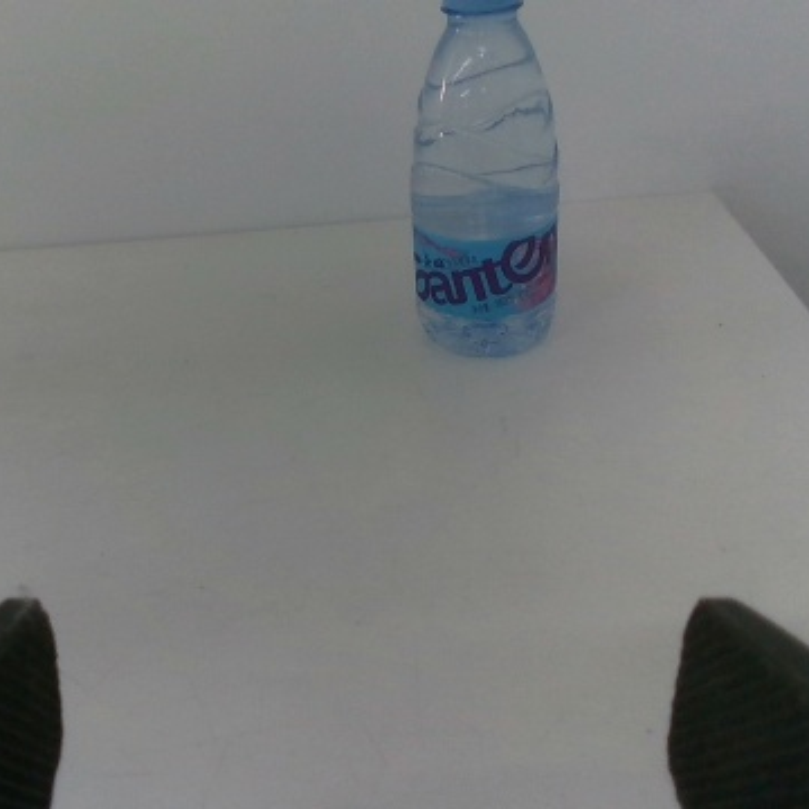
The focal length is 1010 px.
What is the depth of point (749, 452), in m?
0.392
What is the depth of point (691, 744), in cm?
11.3
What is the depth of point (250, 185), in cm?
61.1
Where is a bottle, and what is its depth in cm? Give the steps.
Pixel: (484, 142)
Endpoints: (412, 177), (556, 177)
Apparent span = 556 − 412 = 144 px
Real span ≈ 6.1 cm
Depth = focal length × real span / apparent span = 1010 × 6.1 / 144 = 42.8 cm
